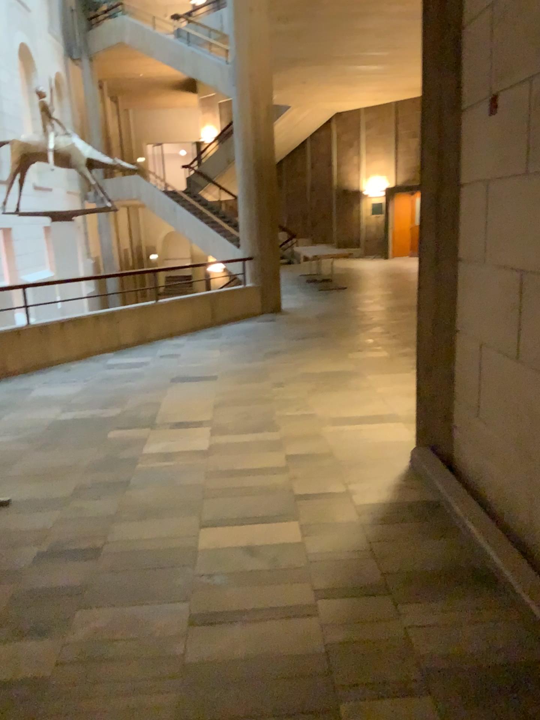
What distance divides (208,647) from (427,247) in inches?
94.6

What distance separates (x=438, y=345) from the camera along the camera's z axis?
139 inches

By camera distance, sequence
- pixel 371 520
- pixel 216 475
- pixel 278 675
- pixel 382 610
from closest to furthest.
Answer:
1. pixel 278 675
2. pixel 382 610
3. pixel 371 520
4. pixel 216 475

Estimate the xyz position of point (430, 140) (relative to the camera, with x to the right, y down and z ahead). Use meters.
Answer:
(0.87, -1.19, 3.25)

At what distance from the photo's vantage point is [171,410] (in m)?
4.79

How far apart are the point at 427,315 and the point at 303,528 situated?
58.1 inches

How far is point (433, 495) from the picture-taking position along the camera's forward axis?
3.18m

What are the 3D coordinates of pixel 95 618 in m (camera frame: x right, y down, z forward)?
(-0.68, 1.02, 2.33)

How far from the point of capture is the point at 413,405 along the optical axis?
4.48 m

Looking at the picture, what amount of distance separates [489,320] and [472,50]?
1330 millimetres

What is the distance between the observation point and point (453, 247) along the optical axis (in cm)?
330

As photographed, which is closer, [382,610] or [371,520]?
[382,610]

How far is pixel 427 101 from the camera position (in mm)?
3230

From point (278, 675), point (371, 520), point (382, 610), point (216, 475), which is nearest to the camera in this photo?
point (278, 675)

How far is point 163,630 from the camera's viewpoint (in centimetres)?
225

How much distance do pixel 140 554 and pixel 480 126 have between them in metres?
2.58

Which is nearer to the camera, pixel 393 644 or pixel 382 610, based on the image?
pixel 393 644

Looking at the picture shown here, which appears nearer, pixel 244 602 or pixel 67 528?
pixel 244 602

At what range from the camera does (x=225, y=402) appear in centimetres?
495

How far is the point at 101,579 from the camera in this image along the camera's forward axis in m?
2.58

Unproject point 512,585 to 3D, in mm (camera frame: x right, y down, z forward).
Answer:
(959, 905, 2375)

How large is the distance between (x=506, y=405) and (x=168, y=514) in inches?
69.5

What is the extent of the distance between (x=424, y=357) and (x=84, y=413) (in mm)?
2762
